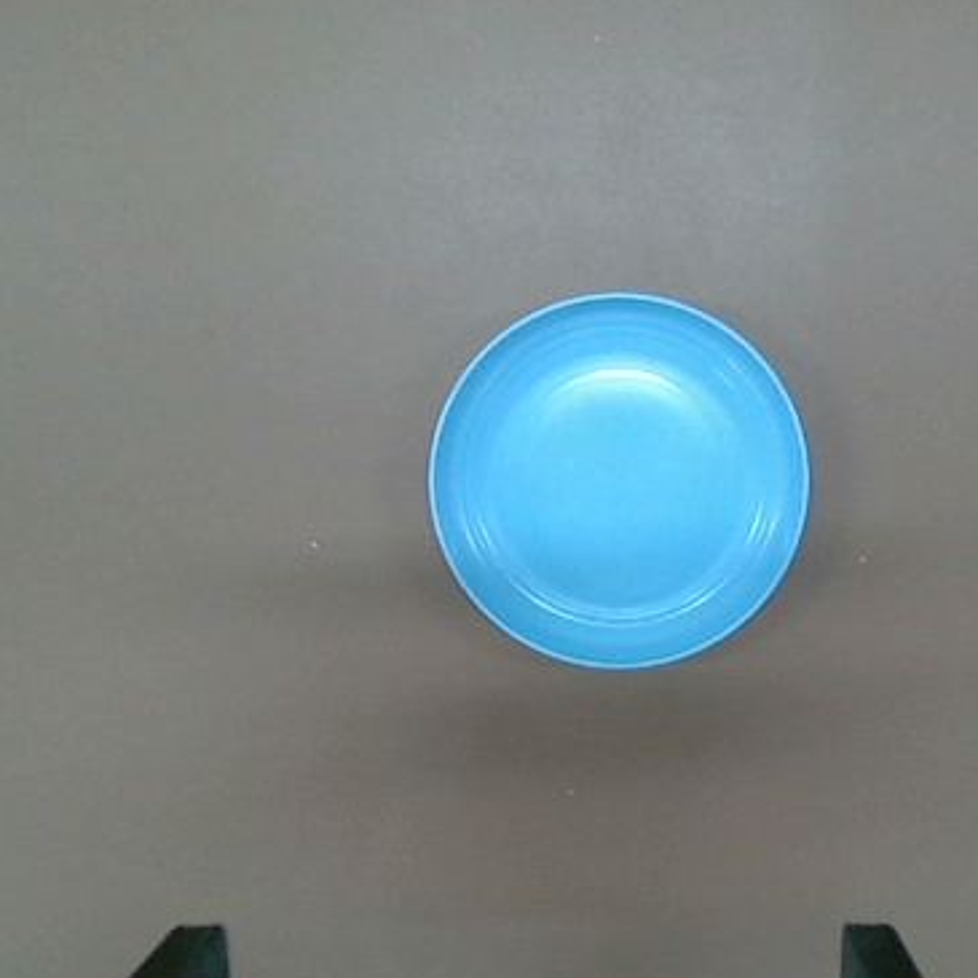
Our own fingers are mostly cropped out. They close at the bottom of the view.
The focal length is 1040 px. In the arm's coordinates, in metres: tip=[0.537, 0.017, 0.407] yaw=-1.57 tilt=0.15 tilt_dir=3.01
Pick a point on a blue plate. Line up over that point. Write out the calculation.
Blue plate: at (620, 480)
Going straight down, the gripper lands at: (598, 493)
Error right in the image ~ 0.011 m
Error up in the image ~ 0.007 m
Image right, in the arm's axes = (cos(yaw), sin(yaw)) = (cos(-1.57), sin(-1.57)) = (0.001, -1.000)
Image up, in the arm's axes = (-sin(yaw), cos(yaw)) = (1.000, 0.001)
Move = error right * image right + error up * image up = 0.011 * (0.001, -1.000) + 0.007 * (1.000, 0.001) = (0.007, -0.011) m
Goal = tip + move = (0.537, 0.017) + (0.007, -0.011) = (0.544, 0.006) m
Distance to move = sqrt(0.007**2 + (-0.011)**2) = 0.013 m
Lined up before moving (within 0.02 m)? 0.013 < 0.02, so yes
